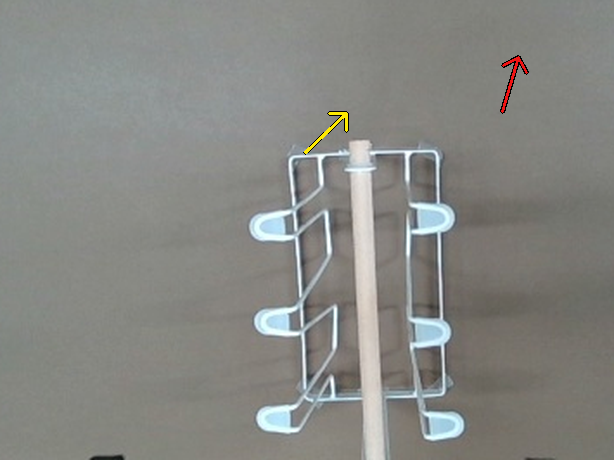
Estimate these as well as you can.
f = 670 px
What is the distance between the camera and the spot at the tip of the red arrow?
around 575 mm
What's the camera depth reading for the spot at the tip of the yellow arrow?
around 597 mm
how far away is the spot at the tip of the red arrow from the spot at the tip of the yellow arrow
around 157 mm
